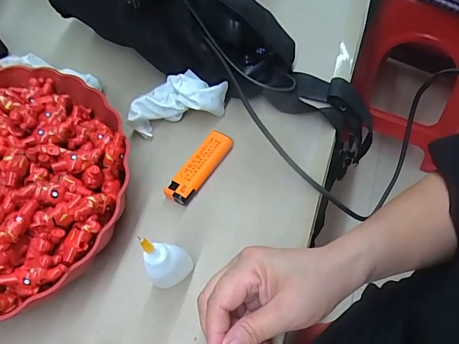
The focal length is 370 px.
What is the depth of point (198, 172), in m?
0.33
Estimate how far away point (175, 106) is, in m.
0.34
